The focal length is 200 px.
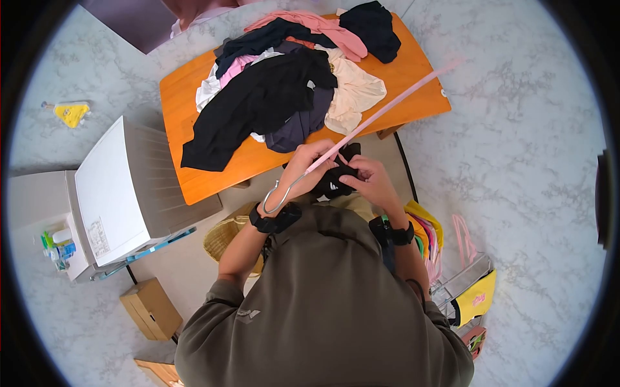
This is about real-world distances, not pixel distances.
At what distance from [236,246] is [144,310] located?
1.529m

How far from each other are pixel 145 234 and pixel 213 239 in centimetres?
47.0

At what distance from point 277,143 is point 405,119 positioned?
0.503 metres

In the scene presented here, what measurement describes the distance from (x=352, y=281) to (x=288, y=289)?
0.086m

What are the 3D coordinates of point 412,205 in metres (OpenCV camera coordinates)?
(0.572, 0.031, 1.005)

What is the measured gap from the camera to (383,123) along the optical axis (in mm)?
652

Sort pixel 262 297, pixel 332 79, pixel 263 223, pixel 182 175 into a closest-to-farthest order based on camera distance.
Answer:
1. pixel 262 297
2. pixel 263 223
3. pixel 332 79
4. pixel 182 175

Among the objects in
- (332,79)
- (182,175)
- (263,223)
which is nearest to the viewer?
(263,223)

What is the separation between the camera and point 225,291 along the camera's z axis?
0.286m

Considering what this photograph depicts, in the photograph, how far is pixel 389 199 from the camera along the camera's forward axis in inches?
13.41

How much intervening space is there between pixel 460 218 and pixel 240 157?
3.320 ft

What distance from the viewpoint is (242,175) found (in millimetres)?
623

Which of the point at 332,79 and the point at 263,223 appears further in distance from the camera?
the point at 332,79

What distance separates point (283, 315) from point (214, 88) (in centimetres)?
65.4

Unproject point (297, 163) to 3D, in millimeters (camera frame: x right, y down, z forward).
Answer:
(-19, -56, 306)

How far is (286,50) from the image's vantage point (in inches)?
21.19

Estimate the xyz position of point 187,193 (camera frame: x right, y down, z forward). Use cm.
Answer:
(-44.2, -2.3, 62.0)

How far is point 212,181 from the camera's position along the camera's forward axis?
625 millimetres

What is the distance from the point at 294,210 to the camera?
0.379 metres

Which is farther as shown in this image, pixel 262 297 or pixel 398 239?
pixel 398 239

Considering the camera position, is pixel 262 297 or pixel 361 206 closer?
pixel 262 297

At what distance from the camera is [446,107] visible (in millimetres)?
671

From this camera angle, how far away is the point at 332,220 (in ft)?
1.473
